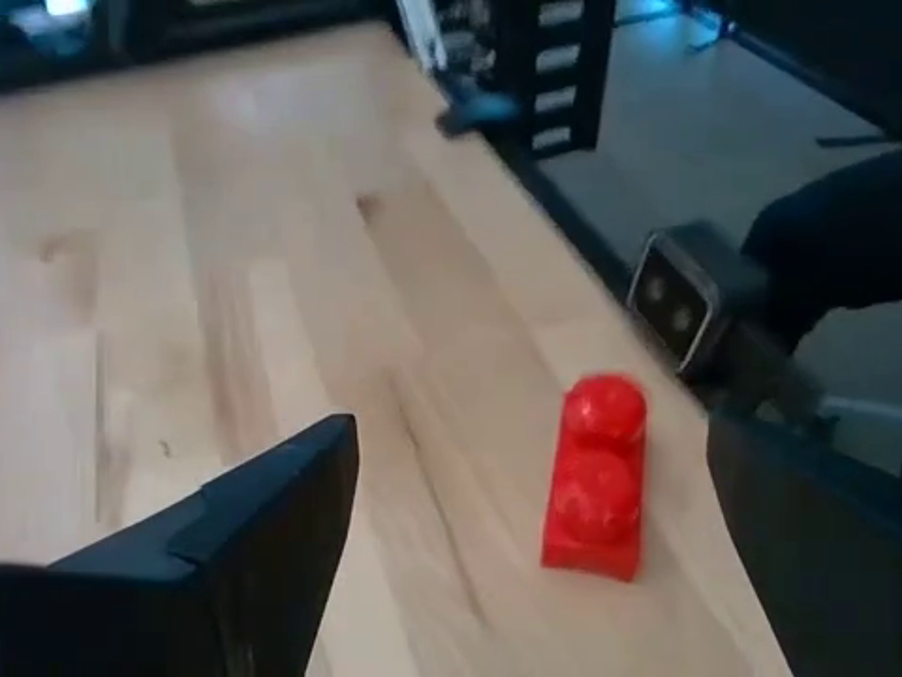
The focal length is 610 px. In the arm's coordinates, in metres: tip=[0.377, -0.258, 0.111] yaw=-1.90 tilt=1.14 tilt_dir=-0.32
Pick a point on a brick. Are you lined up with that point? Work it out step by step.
Brick: pixel (598, 476)
Where the gripper would land if it went straight down: (514, 661)
Error right in the picture ≈ 0.026 m
Error up in the picture ≈ 0.038 m
Picture right, in the arm's axes = (cos(yaw), sin(yaw)) = (cos(-1.90), sin(-1.90)) = (-0.323, -0.946)
Picture up, in the arm's axes = (-sin(yaw), cos(yaw)) = (0.946, -0.323)
Move = error right * picture right + error up * picture up = 0.026 * (-0.323, -0.946) + 0.038 * (0.946, -0.323) = (0.028, -0.037) m
Goal = tip + move = (0.377, -0.258) + (0.028, -0.037) = (0.405, -0.295) m
Length of the move = sqrt(0.028^2 + (-0.037)^2) = 0.046 m
Lined up (within 0.02 m)? 0.046 >= 0.02, so no
